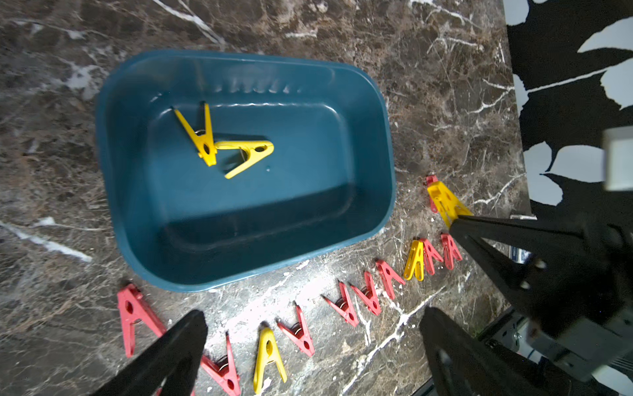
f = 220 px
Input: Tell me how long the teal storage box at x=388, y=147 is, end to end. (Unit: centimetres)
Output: 24.6 cm
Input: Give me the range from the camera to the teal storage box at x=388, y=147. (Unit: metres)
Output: 0.241 m
